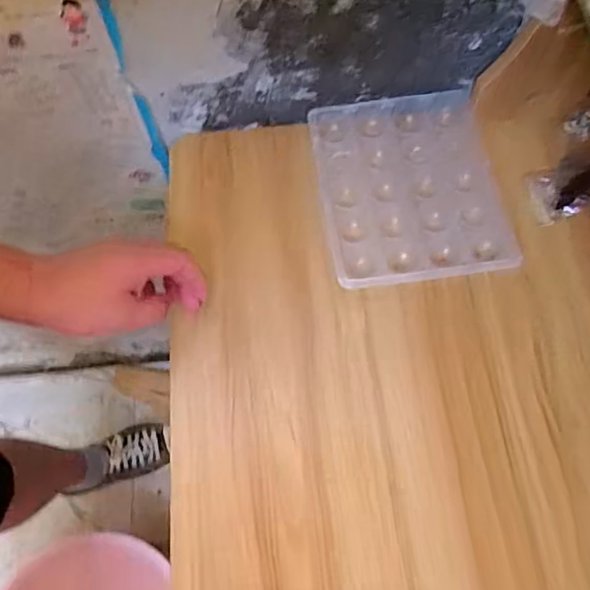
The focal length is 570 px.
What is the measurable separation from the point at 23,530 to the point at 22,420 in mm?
216

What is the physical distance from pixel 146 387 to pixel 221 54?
870 millimetres

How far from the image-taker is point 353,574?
443 mm

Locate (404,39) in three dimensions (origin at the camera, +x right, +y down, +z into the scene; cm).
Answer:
(10.2, -23.8, 53.4)

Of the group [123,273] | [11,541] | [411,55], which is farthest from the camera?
[11,541]

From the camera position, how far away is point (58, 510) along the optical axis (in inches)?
46.39

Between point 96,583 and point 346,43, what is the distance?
94.7cm

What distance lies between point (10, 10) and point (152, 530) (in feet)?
3.181

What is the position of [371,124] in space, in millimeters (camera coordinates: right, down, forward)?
(80, -177, 599)

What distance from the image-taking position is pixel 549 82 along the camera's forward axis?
56.5 centimetres

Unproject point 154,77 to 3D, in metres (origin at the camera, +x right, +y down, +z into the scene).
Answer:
(-0.136, -0.211, 0.556)

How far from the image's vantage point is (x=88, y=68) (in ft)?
1.705

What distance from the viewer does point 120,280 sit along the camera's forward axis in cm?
45.2

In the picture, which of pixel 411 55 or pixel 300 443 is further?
pixel 411 55

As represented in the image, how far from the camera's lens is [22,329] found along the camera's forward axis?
1059 millimetres

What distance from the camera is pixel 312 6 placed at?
1.612ft

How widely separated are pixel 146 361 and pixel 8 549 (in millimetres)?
447

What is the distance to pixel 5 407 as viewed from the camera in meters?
1.214

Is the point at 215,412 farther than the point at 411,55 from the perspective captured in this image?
No

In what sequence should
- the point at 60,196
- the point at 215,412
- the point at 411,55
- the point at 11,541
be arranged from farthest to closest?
the point at 11,541 > the point at 60,196 > the point at 411,55 > the point at 215,412

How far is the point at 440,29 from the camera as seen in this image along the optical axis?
0.525m

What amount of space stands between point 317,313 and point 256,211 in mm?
118
